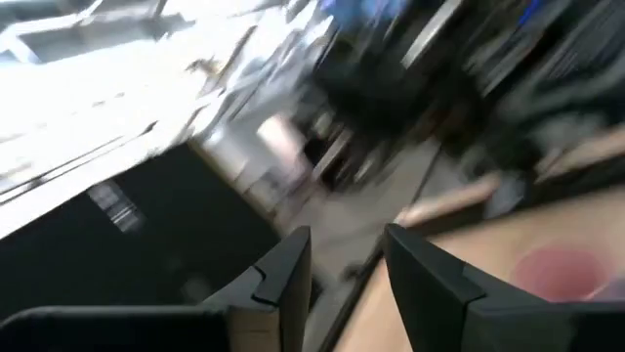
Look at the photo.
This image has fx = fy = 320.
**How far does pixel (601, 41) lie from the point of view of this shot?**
around 0.722 meters

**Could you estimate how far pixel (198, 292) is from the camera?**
around 2.035 meters

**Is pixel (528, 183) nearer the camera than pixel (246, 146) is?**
yes

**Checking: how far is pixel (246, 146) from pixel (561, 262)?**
around 4.832 meters

